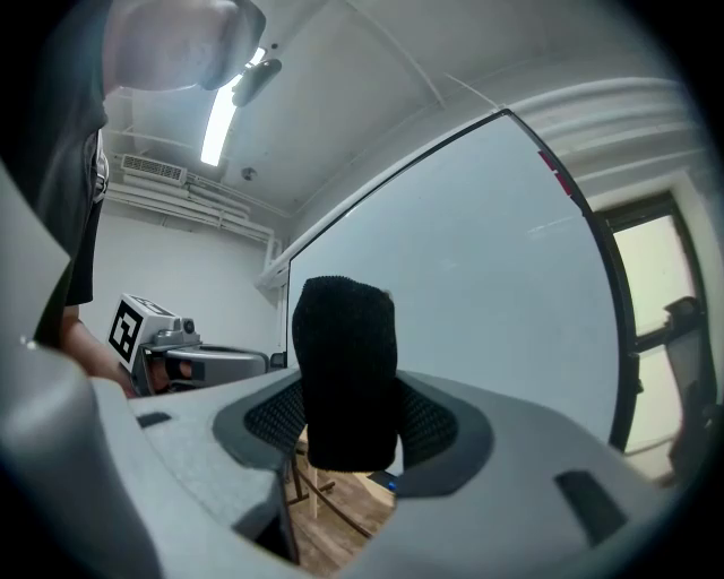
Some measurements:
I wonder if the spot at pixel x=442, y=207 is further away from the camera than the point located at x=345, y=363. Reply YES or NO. YES.
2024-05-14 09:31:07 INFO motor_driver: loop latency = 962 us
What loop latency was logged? The logged loop latency was 962 us.
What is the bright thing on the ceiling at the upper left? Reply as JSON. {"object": "ceiling light"}
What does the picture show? A gray gripper holds a dark, fuzzy-looking object in front of a large whiteboard, with a person and another device bearing a black-and-white marker at the left.
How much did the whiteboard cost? Can't tell from the photo.
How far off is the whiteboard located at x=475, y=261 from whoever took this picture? 31.5 cm.
